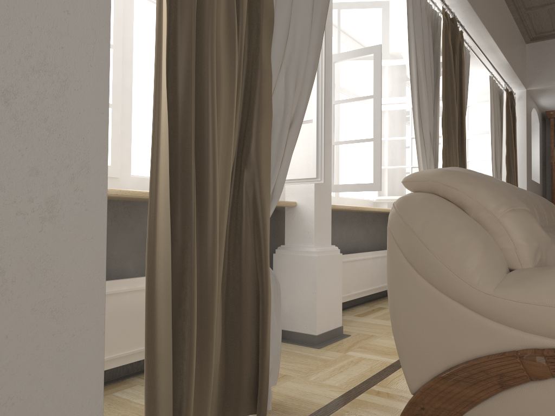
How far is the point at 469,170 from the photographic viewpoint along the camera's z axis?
180 cm

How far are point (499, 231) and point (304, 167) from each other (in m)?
1.36

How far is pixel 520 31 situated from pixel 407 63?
190 centimetres

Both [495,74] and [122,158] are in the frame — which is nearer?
[122,158]

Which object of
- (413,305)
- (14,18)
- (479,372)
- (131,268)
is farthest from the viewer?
(131,268)

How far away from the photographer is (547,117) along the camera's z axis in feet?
23.9

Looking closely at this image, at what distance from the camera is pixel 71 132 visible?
933mm

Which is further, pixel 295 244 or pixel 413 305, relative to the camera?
pixel 295 244

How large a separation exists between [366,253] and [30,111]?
3.28m

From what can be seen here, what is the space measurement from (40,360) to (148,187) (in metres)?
1.54

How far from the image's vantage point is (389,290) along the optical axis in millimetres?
1672

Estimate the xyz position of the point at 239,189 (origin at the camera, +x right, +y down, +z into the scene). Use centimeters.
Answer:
(-13, -6, 160)

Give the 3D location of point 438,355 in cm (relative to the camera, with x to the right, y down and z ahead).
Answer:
(52, 48, 155)

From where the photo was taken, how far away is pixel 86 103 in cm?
96

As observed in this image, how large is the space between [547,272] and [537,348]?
22cm

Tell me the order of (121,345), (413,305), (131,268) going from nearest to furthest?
(413,305), (121,345), (131,268)

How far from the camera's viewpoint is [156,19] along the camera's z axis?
129 cm

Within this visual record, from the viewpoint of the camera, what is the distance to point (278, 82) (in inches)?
74.8

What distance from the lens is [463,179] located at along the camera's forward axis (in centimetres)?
168

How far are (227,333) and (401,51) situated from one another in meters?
3.72

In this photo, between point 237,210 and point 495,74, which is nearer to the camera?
point 237,210

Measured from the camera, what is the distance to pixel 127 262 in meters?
2.12

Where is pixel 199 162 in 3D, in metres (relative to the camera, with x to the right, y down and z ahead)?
(-0.22, -0.13, 1.37)
